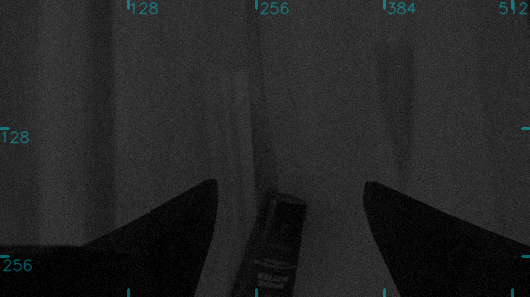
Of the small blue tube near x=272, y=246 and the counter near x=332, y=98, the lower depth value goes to the small blue tube.
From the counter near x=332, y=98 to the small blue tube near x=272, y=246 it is 4.3 inches.
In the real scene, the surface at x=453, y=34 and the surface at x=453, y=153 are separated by 3.7 inches, point to point.
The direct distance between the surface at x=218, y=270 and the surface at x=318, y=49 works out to 6.6 inches.
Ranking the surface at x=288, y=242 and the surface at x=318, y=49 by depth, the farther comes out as the surface at x=318, y=49.
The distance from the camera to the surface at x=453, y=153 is 7.8 inches.
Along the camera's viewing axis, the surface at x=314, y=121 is 7.4 inches out.
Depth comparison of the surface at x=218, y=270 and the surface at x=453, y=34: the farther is the surface at x=453, y=34.
